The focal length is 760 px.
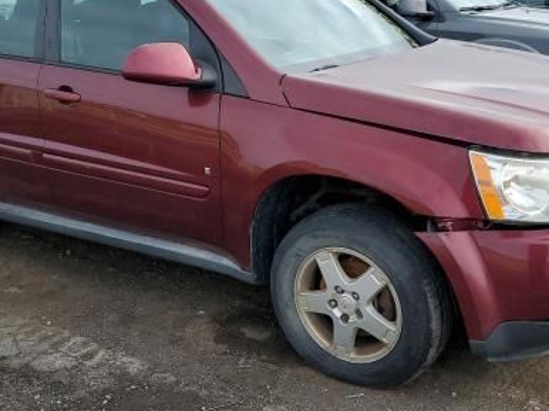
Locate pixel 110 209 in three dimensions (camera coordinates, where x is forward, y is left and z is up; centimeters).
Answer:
(357, 77, -2)

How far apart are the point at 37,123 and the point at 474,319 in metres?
2.24

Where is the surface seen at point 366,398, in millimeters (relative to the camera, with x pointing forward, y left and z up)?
(2941, -350, -735)

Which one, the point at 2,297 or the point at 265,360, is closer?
the point at 265,360

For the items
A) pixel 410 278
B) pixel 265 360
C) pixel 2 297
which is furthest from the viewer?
pixel 2 297

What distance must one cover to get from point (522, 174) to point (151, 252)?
1.72 metres

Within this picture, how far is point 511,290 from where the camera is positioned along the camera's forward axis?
260cm

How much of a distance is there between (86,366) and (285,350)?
2.76 feet

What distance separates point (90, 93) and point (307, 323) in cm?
143

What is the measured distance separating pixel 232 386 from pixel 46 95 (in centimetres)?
163

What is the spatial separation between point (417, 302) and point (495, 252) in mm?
343

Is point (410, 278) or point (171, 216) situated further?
point (171, 216)

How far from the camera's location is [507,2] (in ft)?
26.4

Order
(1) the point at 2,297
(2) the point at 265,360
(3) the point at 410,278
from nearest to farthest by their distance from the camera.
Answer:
(3) the point at 410,278 → (2) the point at 265,360 → (1) the point at 2,297

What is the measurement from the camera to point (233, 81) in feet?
10.1

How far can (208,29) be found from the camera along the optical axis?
316 centimetres

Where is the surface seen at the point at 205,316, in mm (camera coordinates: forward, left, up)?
(3649, 329, -526)

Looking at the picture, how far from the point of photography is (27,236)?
4770 mm

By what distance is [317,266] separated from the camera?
301 centimetres

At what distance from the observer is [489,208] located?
2552mm

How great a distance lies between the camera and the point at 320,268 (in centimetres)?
297

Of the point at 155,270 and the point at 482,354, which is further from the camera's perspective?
the point at 155,270

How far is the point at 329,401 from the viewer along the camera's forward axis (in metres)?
2.93
